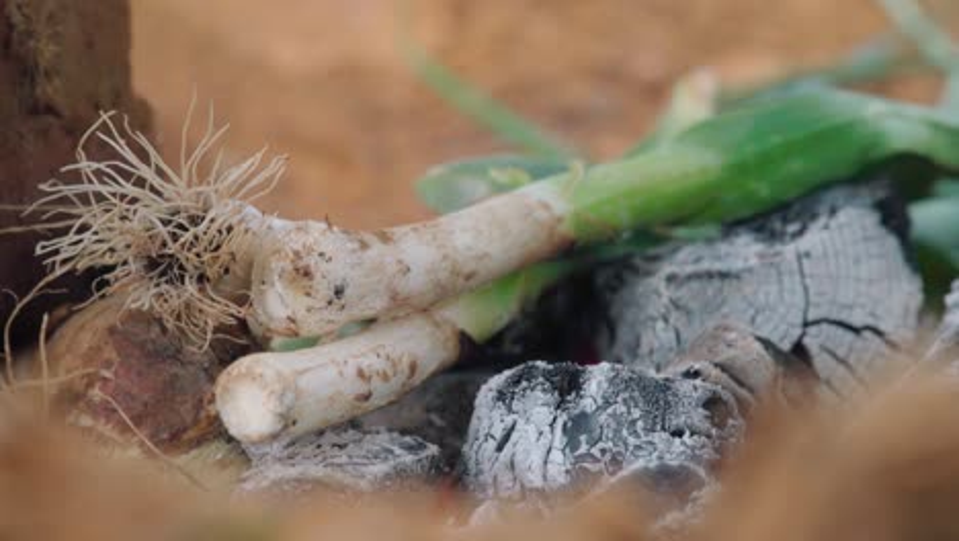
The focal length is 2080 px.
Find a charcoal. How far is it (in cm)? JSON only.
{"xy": [777, 289], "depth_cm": 66.8}
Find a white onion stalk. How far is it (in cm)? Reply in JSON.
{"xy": [367, 361], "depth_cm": 57.2}
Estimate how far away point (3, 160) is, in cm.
58.9
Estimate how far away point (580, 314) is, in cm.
72.1
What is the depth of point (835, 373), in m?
0.645
